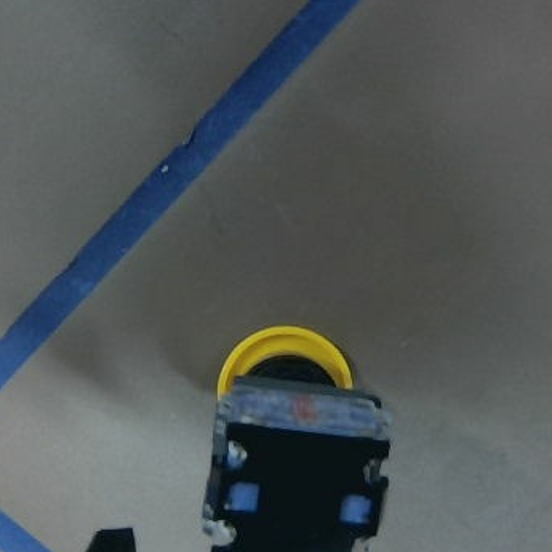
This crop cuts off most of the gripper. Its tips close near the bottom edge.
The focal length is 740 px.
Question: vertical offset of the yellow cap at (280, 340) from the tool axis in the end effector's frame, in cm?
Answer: 3.3 up

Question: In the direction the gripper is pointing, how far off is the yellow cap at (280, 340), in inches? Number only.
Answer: 2.2

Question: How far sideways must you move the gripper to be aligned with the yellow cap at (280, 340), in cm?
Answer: 1.8 left

